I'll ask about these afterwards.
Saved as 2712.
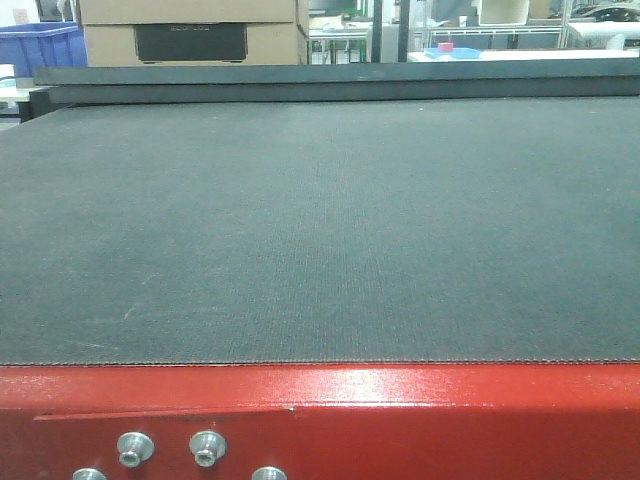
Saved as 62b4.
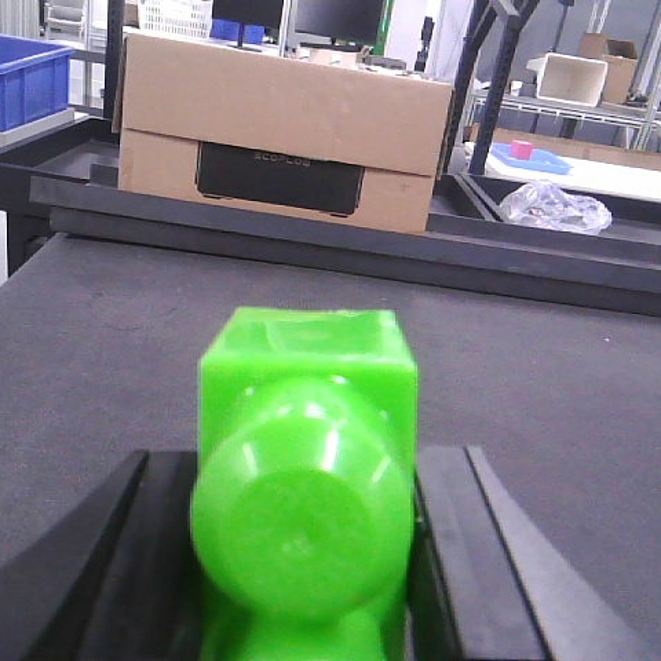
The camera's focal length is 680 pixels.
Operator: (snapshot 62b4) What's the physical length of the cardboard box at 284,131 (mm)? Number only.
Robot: 446
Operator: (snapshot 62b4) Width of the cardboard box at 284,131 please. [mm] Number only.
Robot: 210
